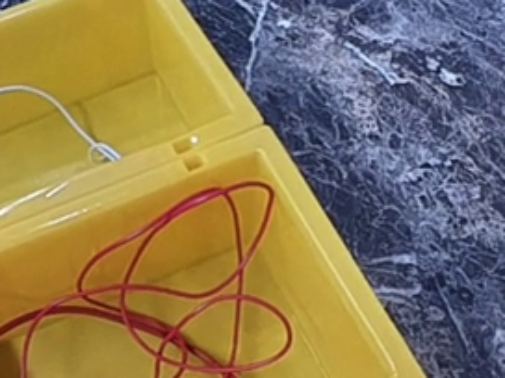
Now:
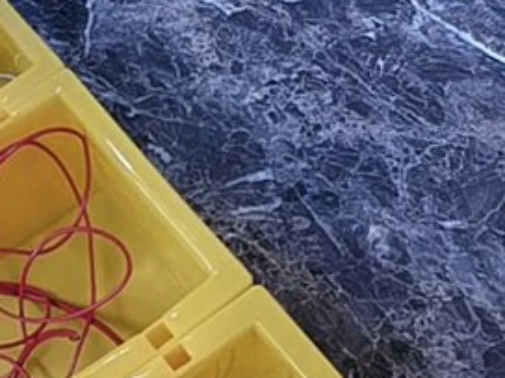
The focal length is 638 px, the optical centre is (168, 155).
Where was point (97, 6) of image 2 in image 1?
[261, 42]
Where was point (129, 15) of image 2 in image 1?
[293, 60]
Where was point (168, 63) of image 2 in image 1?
[328, 122]
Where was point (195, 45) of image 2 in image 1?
[357, 109]
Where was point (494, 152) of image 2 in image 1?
out of view
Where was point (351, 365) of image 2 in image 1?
out of view
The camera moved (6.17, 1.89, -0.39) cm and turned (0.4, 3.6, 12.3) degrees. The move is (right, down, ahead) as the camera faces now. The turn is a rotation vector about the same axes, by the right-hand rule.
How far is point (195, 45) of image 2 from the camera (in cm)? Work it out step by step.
In image 1: (357, 109)
Lens distortion: too large to triangulate
Depth by eye ~ 36.0 cm
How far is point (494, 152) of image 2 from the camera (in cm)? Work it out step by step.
In image 1: out of view, so can't triangulate
Depth by eye ~ 29.2 cm
